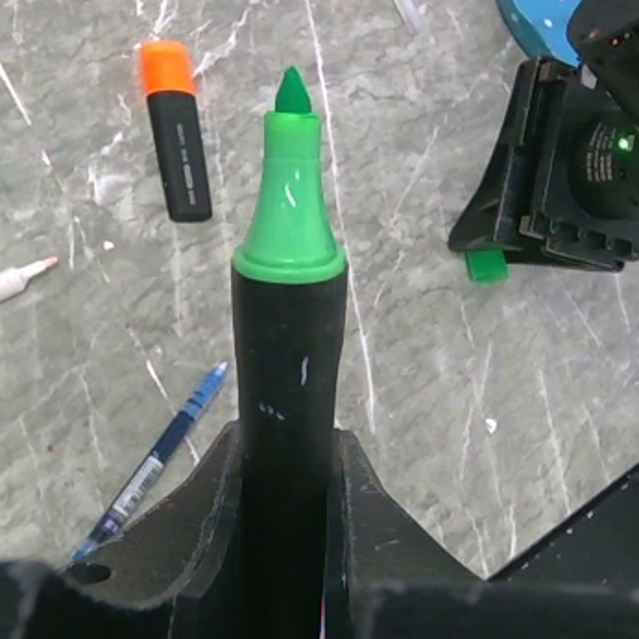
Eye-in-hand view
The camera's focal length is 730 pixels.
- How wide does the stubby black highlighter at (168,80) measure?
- 27 mm.
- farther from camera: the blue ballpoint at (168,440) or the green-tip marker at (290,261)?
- The blue ballpoint.
